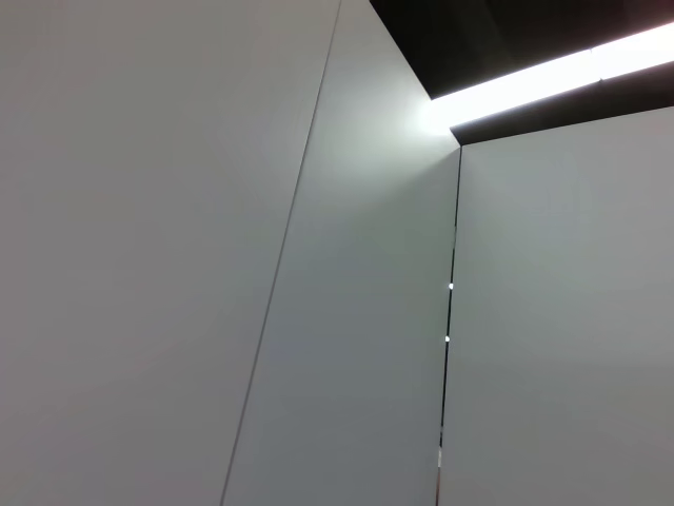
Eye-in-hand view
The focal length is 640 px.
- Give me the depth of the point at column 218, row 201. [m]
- Close to 0.569 meters.
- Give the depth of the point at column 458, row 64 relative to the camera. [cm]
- About 316.3 centimeters from the camera.
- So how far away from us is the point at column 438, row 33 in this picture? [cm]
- It's about 300.7 centimeters away.
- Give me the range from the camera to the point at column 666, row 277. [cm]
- 88.0 centimeters, roughly.
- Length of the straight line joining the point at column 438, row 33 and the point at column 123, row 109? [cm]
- About 276.9 centimeters, straight-line.
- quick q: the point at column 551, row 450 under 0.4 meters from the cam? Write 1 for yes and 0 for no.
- 0
